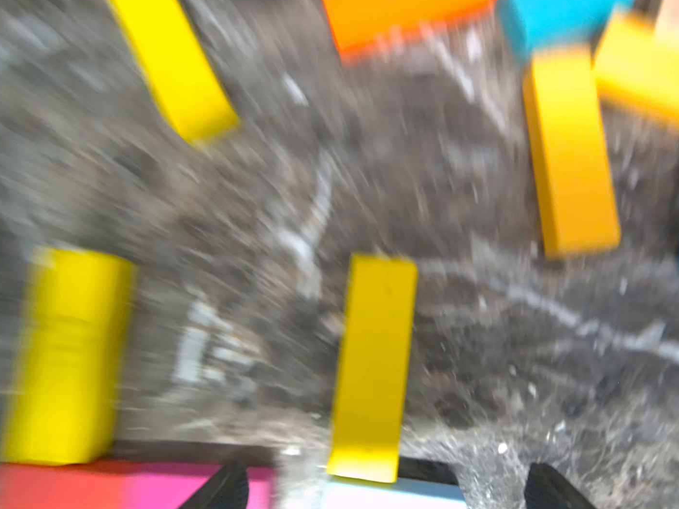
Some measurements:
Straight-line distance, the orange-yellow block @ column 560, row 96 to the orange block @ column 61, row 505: 29.0 cm.
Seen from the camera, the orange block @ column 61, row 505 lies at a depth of 14.3 cm.
